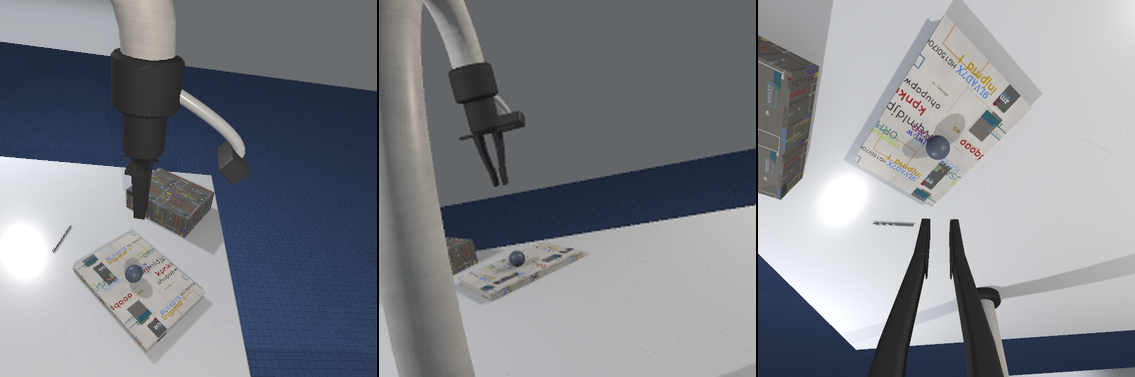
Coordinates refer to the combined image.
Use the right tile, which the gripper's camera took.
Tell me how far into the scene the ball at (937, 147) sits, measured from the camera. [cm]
22.9cm
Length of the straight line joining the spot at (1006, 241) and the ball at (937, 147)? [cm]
25.3cm
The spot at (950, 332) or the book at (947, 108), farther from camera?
The spot at (950, 332)
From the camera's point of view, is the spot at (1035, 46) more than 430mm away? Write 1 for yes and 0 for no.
0
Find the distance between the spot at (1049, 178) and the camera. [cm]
30.8cm
